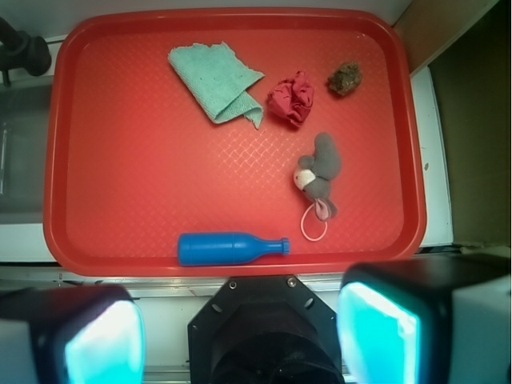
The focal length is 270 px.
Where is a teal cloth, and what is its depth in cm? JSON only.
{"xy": [214, 81], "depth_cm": 29.4}
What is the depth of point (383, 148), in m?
0.30
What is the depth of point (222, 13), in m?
0.30
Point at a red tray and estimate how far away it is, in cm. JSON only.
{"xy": [89, 249], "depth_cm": 27.9}
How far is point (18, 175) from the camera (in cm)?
28.4
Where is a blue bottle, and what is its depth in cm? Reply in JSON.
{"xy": [227, 249], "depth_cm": 25.2}
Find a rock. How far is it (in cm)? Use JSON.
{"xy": [345, 78], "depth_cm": 28.7}
